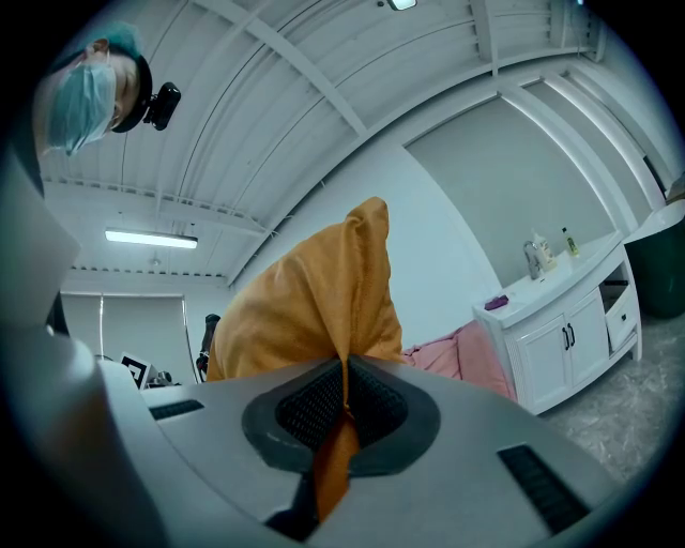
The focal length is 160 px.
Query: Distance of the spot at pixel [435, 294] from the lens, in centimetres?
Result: 116.2cm from the camera.
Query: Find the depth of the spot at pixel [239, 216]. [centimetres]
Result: About 202.2cm.
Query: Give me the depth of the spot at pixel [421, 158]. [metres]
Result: I'd say 1.329m.
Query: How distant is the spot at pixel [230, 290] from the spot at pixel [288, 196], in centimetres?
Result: They're about 267.4cm apart.
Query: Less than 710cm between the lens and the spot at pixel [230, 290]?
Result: yes
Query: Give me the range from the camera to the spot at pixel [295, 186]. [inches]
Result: The depth is 76.4in.
